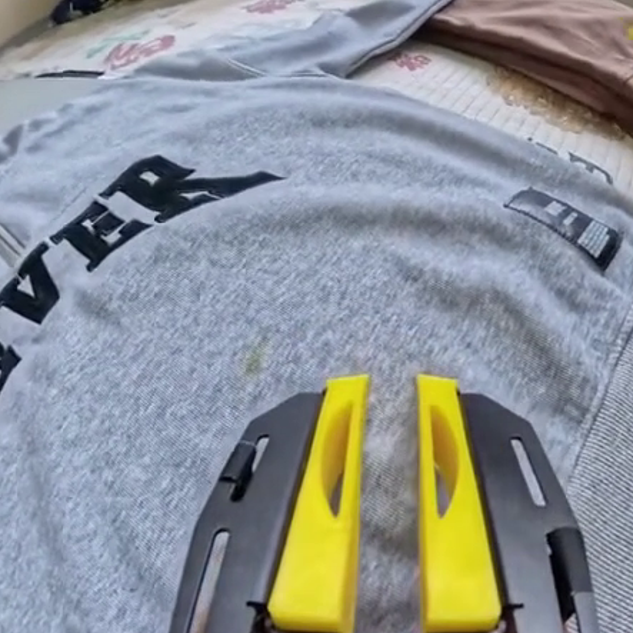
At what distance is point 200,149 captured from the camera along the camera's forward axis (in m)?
0.305

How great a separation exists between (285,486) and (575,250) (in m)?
0.215

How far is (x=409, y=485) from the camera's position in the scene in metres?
0.148

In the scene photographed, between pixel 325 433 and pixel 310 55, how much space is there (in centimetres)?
46.4

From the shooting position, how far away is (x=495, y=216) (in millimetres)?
228

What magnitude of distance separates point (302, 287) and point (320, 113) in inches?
7.00

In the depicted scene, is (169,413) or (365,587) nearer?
(365,587)

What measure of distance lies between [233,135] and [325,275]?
0.553 feet

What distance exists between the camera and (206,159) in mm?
295

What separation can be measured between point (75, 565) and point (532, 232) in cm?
30.6

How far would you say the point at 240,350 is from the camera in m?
0.200

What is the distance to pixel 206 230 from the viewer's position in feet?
0.810

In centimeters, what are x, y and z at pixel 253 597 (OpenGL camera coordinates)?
(-1.3, -4.8, -5.9)

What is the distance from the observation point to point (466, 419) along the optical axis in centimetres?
9.6

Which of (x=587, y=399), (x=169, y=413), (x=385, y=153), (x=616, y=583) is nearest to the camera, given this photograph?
(x=616, y=583)

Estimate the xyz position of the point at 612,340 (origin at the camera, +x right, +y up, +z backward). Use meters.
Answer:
(0.152, -0.008, -0.170)

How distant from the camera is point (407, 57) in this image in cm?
42.1

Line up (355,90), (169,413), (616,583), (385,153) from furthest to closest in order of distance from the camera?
(355,90)
(385,153)
(169,413)
(616,583)

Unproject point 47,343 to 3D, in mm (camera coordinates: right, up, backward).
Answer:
(-169, -11, -224)

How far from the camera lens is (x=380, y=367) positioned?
18.6 centimetres

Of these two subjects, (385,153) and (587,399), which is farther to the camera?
(385,153)
